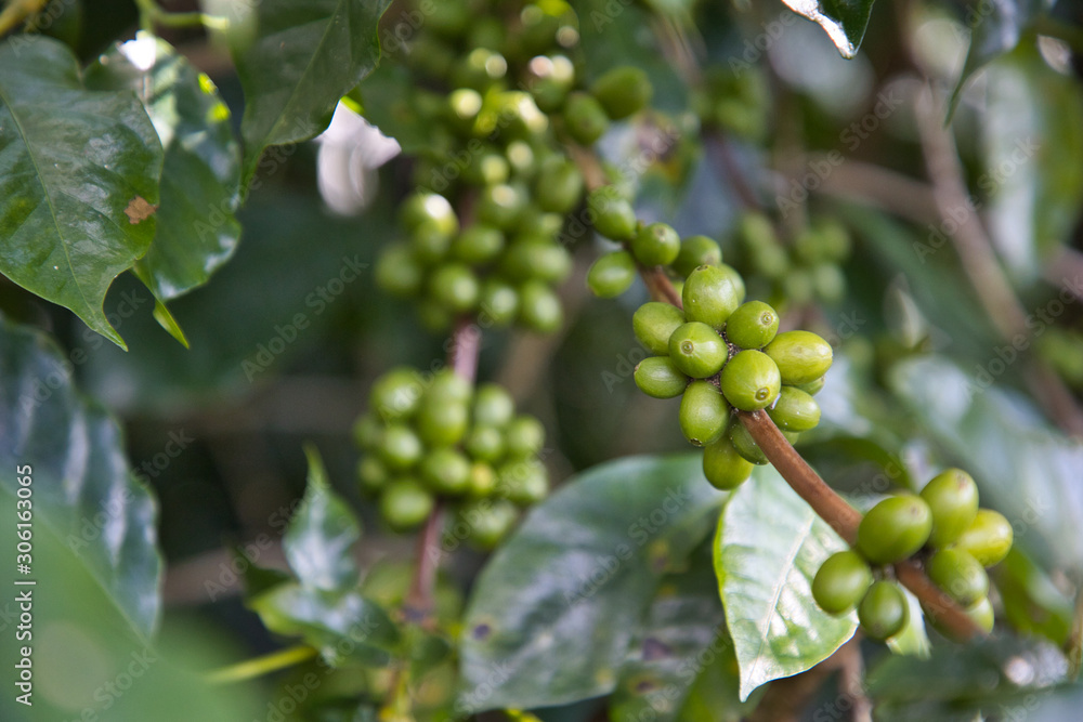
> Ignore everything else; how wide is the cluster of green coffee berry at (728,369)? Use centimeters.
3.4 centimeters
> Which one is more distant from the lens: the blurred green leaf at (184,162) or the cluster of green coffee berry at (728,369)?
the blurred green leaf
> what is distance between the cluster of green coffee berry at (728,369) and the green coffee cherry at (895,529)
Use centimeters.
4.1 centimeters
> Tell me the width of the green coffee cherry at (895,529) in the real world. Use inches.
0.4 inches
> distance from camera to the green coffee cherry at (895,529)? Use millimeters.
181 millimeters
